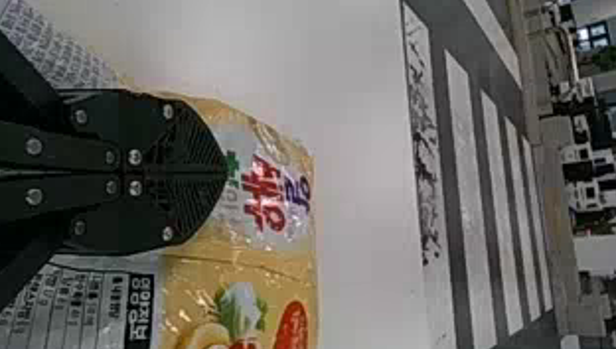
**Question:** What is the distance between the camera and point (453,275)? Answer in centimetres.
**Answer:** 261.8 centimetres

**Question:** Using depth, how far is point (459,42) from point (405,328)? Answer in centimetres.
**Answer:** 357.1 centimetres

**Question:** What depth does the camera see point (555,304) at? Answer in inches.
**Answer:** 212.2 inches

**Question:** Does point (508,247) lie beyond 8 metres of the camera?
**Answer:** no

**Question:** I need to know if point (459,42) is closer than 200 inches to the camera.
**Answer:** yes

